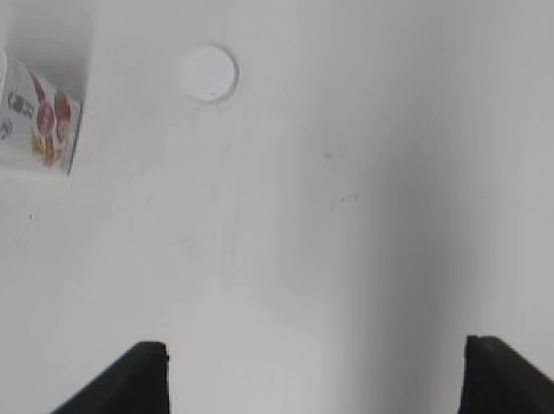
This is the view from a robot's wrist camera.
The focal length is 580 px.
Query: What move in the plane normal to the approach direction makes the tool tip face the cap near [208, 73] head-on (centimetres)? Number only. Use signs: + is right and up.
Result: -7, +3
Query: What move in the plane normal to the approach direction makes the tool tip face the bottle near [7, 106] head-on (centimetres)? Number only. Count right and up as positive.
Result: -16, +2
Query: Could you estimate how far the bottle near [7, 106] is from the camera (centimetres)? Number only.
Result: 32
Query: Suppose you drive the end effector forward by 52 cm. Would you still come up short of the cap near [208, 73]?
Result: no
